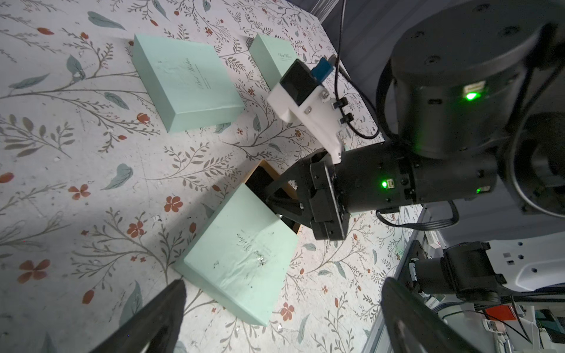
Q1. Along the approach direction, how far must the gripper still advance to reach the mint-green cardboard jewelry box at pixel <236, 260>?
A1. 2.6 in or so.

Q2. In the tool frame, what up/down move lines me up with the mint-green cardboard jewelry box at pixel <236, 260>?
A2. Move 2.2 in down.

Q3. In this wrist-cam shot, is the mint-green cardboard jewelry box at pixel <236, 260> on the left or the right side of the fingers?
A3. I'm going with left.

